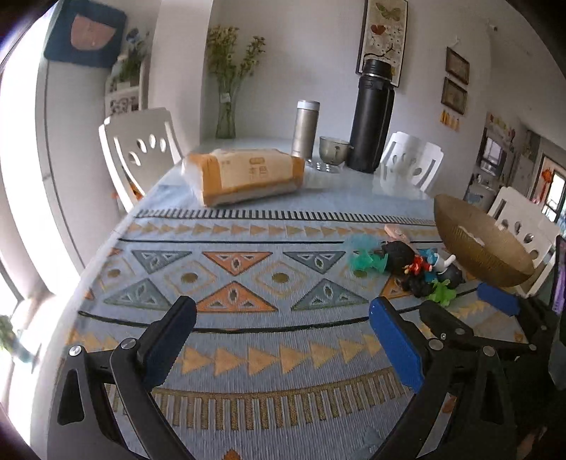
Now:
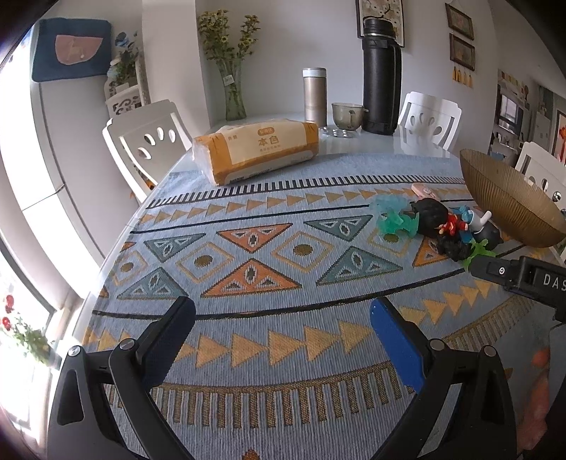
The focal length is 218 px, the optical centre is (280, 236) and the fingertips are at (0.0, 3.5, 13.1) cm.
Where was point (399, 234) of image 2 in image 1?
[368, 271]
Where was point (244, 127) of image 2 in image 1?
[237, 153]
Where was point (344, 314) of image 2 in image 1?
[314, 336]
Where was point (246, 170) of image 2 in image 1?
[233, 195]
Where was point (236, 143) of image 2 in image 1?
[228, 168]
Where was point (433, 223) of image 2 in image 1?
[400, 263]
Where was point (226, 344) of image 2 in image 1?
[210, 355]
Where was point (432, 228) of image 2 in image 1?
[399, 267]
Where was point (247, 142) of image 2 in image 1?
[238, 169]
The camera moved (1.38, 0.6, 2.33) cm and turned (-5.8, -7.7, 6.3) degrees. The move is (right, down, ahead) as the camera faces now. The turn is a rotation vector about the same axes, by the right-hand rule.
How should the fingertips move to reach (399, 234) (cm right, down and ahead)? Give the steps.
Same point in image 1: (368, 271)
Lens distortion: too large to triangulate
Depth ≈ 21.7 cm
Right of the camera ≈ 13.2 cm
Down from the camera ≈ -0.2 cm
Offset = (right, down, depth) - fingertips = (13.2, -0.2, 21.7) - (0.0, 3.5, 13.1) = (13.2, -3.7, 8.6) cm
Between the fingers? no
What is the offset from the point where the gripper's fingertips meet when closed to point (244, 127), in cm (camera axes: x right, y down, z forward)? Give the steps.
Same point in image 1: (237, 153)
Lens distortion: too large to triangulate
Depth ≈ 29.9 cm
Right of the camera ≈ -5.5 cm
Down from the camera ≈ -16.6 cm
Offset = (right, down, depth) - fingertips = (-5.5, -16.6, 29.9) - (0.0, 3.5, 13.1) = (-5.5, -20.1, 16.8) cm
Between the fingers? no
